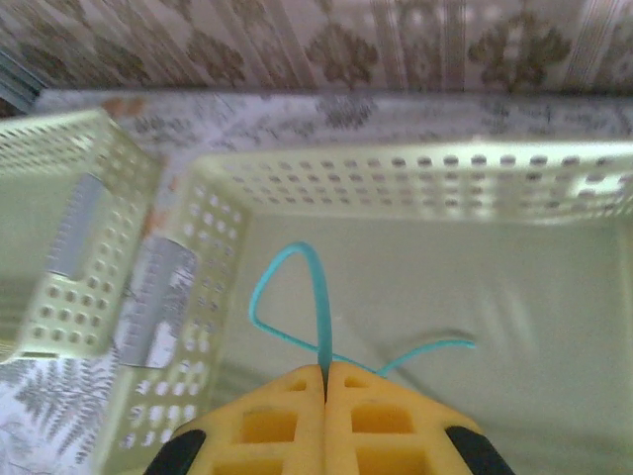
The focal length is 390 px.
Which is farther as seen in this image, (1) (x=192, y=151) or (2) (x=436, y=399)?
(1) (x=192, y=151)

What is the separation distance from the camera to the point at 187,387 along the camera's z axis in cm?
26.5

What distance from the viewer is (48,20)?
16.62 inches

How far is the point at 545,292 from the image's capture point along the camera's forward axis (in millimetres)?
239

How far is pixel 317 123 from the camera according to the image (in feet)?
1.15

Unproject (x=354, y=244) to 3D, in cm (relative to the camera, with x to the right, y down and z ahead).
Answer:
(2.7, 0.6, 29.3)

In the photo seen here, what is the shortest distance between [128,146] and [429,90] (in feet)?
0.91

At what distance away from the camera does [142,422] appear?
232mm

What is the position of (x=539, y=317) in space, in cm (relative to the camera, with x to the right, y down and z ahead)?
(13.6, 4.9, 23.6)

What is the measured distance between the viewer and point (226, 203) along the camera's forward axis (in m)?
0.30

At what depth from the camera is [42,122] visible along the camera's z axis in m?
0.35

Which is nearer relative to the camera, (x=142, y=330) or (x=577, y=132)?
(x=142, y=330)

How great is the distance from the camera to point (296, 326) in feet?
0.93

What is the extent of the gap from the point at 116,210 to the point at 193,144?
0.10m

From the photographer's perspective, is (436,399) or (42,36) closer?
(436,399)

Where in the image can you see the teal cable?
(318, 298)

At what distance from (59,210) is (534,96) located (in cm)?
47.7

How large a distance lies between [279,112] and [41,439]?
356mm
